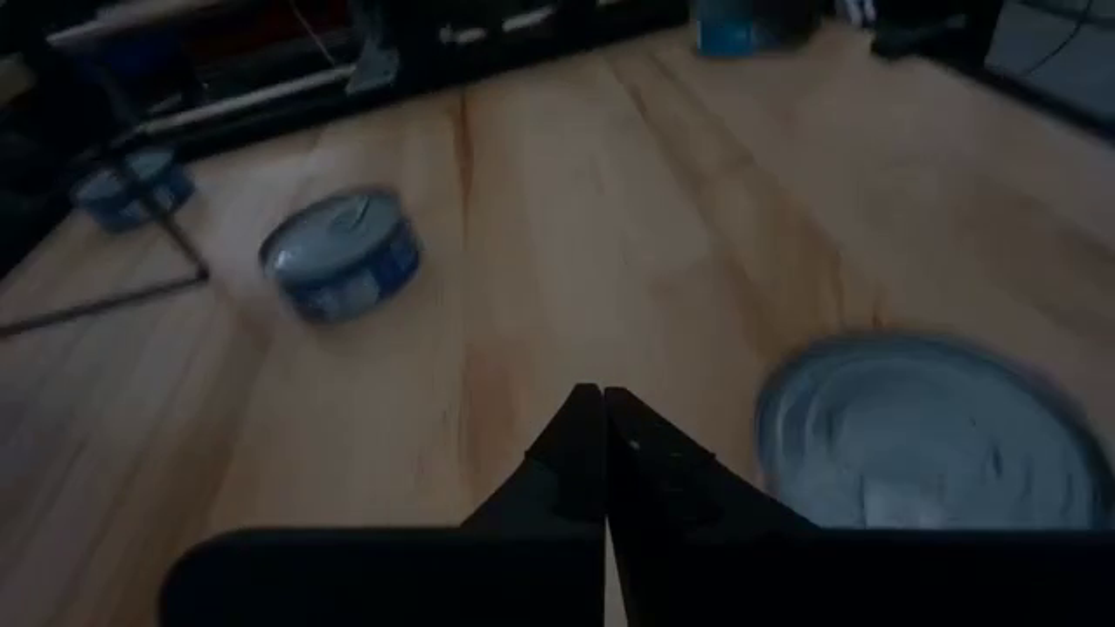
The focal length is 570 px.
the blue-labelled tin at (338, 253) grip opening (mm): 75
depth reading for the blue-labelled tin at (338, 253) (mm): 303
